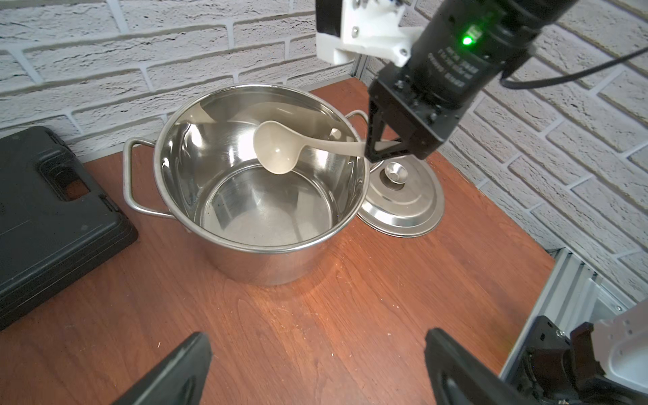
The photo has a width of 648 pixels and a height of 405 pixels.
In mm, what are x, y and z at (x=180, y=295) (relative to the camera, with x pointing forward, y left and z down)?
(340, 207, 121)

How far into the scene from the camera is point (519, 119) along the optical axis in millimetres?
492

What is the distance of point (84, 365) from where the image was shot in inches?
11.22

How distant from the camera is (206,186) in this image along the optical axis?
391 millimetres

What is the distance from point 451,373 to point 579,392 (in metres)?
0.413

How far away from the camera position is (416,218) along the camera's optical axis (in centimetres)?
48.2

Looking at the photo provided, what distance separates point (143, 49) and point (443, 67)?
46.9 centimetres

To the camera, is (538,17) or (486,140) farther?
(486,140)

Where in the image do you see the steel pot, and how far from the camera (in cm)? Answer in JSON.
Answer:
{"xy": [273, 266], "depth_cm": 28.2}

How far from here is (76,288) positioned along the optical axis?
1.047 feet

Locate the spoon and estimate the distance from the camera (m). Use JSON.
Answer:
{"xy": [277, 148], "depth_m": 0.344}

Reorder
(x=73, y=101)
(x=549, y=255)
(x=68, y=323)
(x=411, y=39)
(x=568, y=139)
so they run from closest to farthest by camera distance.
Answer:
(x=411, y=39), (x=68, y=323), (x=73, y=101), (x=568, y=139), (x=549, y=255)

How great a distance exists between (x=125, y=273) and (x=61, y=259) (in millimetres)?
72

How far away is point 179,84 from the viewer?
452mm

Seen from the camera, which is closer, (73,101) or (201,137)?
(201,137)

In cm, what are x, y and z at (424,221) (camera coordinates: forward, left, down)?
(48.5, -22.6, 2.6)

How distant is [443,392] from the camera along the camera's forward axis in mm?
82

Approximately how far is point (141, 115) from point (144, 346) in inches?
15.37

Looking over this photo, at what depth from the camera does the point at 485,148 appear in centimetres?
56.2
